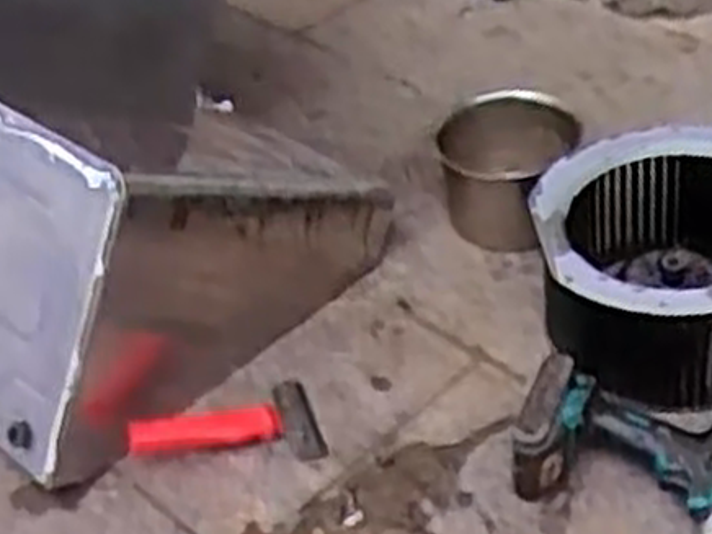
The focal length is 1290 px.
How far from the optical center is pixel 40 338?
1121 mm

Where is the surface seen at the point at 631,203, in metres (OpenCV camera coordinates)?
(0.262, -0.061, 1.211)

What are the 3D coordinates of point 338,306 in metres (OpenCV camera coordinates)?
(-0.015, 0.037, 1.239)

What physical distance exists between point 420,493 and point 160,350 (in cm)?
33.6

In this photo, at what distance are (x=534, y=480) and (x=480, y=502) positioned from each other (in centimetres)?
4.7

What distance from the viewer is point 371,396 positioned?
1.131 metres

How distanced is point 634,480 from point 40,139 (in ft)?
1.856

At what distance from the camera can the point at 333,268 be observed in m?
1.265

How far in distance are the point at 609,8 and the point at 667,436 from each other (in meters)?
0.789

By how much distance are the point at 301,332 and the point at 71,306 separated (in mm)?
233

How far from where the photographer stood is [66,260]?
3.579 feet

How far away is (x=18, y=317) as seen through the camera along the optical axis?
1.146 m

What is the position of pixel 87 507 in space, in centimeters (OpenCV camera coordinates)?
(-22.3, 20.1, 111.6)

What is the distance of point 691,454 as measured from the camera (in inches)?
40.33

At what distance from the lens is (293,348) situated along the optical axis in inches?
47.74

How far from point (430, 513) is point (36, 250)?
40.4 cm

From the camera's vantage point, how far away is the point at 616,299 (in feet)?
3.398

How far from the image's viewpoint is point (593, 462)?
1.044 metres
